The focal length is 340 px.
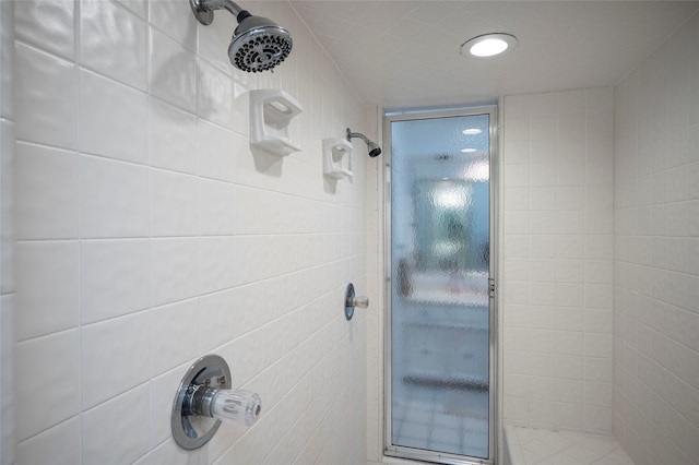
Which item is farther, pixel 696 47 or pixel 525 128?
pixel 525 128

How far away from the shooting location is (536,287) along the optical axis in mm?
1869

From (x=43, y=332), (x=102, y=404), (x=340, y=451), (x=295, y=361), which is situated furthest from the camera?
(x=340, y=451)

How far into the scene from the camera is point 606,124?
5.83 feet

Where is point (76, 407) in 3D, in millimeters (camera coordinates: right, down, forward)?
(-361, 232, 446)

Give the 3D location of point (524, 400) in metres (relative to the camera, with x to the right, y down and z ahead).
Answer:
(0.98, 0.94, 1.89)

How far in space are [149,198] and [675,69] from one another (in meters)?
1.80

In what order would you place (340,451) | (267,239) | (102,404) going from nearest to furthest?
(102,404), (267,239), (340,451)

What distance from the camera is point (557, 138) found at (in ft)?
6.03

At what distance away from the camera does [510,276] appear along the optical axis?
6.25 ft

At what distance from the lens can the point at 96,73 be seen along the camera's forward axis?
470 millimetres

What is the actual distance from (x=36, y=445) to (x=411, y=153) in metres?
2.01

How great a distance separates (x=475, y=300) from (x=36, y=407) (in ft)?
6.48

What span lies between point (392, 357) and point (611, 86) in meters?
1.94

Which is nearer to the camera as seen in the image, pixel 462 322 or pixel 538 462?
pixel 538 462

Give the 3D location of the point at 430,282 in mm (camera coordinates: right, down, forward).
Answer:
(499, 305, 2062)

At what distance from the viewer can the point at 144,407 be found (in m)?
0.55

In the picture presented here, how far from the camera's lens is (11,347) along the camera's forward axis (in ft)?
1.06

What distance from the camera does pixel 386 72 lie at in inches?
63.2

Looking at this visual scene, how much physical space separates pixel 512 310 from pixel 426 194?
83cm

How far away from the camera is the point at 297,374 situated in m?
1.11

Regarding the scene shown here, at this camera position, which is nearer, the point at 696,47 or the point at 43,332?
the point at 43,332

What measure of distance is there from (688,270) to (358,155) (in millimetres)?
1473
